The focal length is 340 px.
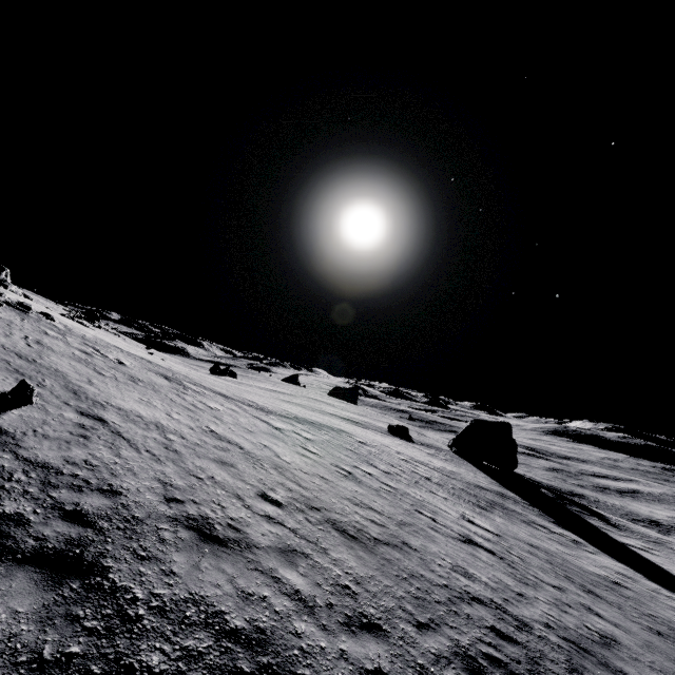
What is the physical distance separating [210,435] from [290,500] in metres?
4.54

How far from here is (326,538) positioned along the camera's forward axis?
8.77m

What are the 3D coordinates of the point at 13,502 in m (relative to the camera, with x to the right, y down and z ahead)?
(-5.58, 2.84, 5.81)

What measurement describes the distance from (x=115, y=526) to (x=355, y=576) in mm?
5120

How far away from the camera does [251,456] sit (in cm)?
1239

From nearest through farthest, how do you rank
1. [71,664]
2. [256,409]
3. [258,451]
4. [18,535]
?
[71,664], [18,535], [258,451], [256,409]

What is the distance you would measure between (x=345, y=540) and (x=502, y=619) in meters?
4.24

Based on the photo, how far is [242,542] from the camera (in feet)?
23.6

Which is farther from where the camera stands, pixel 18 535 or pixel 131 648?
pixel 18 535

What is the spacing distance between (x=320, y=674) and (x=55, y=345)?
17302 mm

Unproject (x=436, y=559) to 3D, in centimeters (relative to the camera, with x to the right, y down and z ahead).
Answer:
(297, 668, 1015)

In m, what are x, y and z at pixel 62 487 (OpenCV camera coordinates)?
(-5.42, 2.97, 6.66)

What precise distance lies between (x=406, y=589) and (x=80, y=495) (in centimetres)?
740

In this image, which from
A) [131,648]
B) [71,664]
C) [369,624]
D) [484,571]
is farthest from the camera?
[484,571]

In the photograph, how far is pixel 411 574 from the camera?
8750 millimetres

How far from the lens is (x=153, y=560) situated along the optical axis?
19.0 ft

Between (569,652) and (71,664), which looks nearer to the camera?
(71,664)

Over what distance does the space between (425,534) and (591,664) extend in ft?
15.9

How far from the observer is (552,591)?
37.2 feet

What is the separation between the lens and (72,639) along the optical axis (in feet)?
13.5

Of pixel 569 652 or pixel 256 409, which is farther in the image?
pixel 256 409

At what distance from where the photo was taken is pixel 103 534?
593 centimetres

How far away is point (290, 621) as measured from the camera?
223 inches
